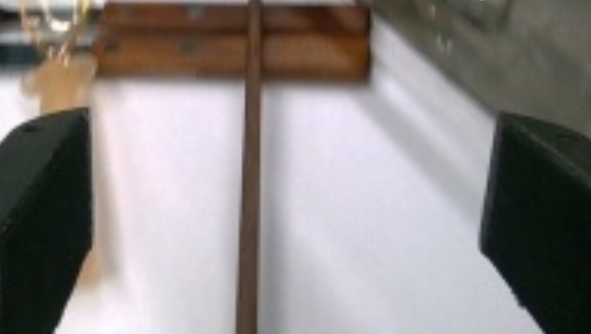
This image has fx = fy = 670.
**The spot at pixel (120,114) is how far from the camera? Tell me briefly.**
The depth of the spot at pixel (120,114) is 22.3 cm.

**Say the depth of the spot at pixel (22,231). Answer in a sentence.**
In camera coordinates, the spot at pixel (22,231) has a depth of 7.1 cm.

**Taking depth into account, what's the distance between the spot at pixel (375,252) and the spot at pixel (222,228)? Answer in a sentence.**
The segment joining the spot at pixel (375,252) and the spot at pixel (222,228) has a length of 4.5 cm.

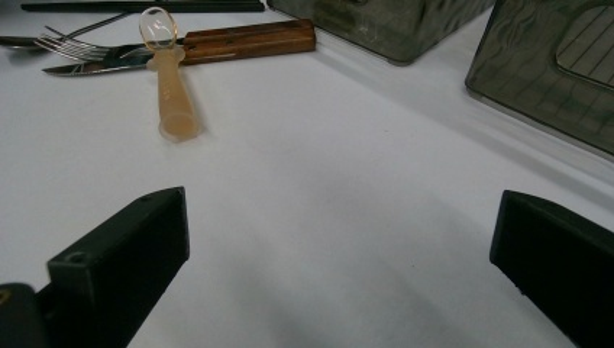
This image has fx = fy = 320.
**The spot at pixel (277,154) is how far from the camera? Tell me briefly.**
The depth of the spot at pixel (277,154) is 17.0 cm.

**Say the depth of the spot at pixel (524,105). Answer in a sentence.**
In camera coordinates, the spot at pixel (524,105) has a depth of 16.8 cm.

**Taking depth into account, what's the distance between the spot at pixel (510,287) and the spot at pixel (207,89)? Answer in a sentence.**
The segment joining the spot at pixel (510,287) and the spot at pixel (207,89) has a length of 19.8 cm.

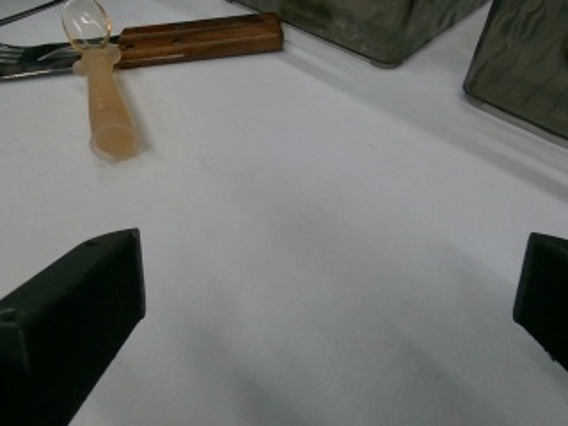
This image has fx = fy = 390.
**The spot at pixel (382,194) is how far from the camera? Tell me briefly.**
The depth of the spot at pixel (382,194) is 15.8 cm.

**Say the depth of the spot at pixel (320,132). Answer in a sentence.**
In camera coordinates, the spot at pixel (320,132) has a depth of 18.4 cm.

**Taking depth into account, what's the distance between the spot at pixel (320,132) and the spot at pixel (382,194)? Answer in a sentence.**
The segment joining the spot at pixel (320,132) and the spot at pixel (382,194) has a length of 4.6 cm.

